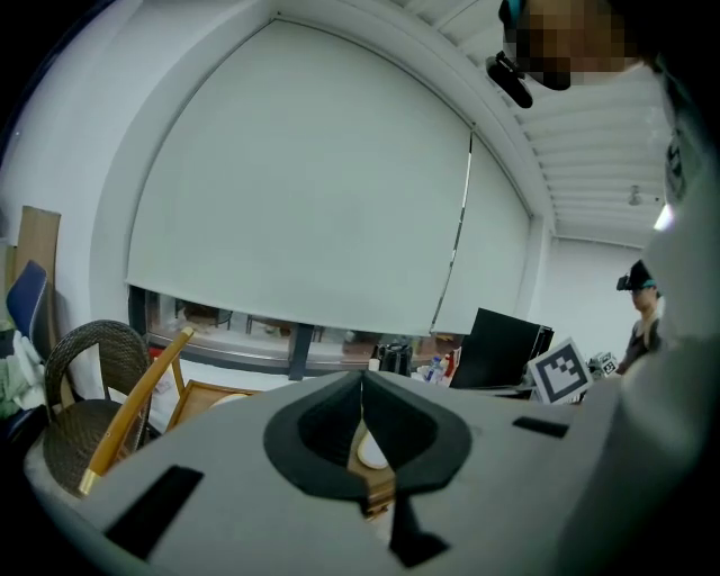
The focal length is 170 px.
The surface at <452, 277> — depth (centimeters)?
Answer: About 114.5 centimeters from the camera.
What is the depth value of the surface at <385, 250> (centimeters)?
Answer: Close to 87.3 centimeters.
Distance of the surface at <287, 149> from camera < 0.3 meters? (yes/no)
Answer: No
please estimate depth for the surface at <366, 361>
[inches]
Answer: Depth: 46.8 inches.
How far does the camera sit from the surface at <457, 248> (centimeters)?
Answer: Maybe 111.8 centimeters.
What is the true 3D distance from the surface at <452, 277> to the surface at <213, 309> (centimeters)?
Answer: 178.5 centimeters or so.
